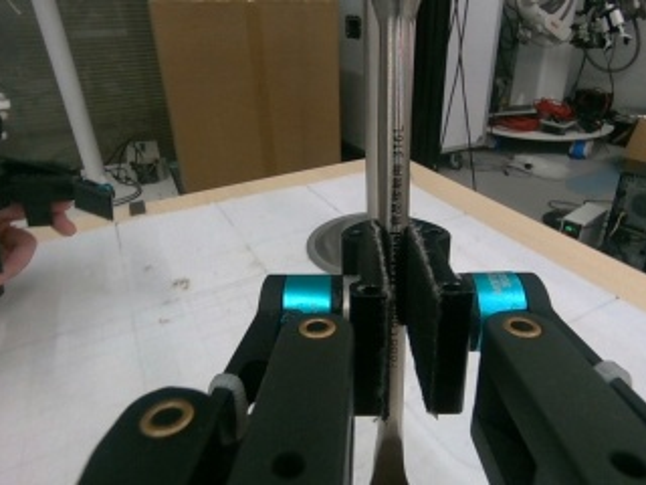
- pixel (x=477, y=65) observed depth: 231 centimeters
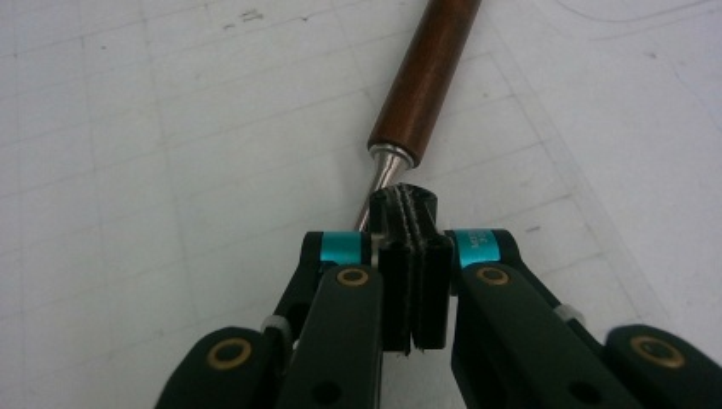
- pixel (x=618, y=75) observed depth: 13 centimeters
